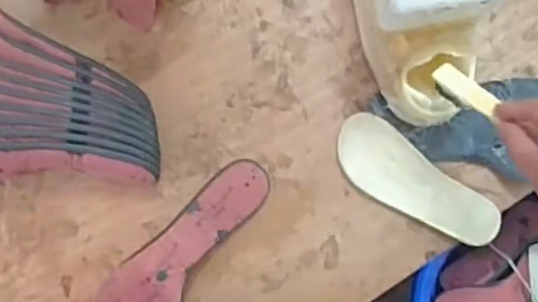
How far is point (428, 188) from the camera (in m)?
0.608
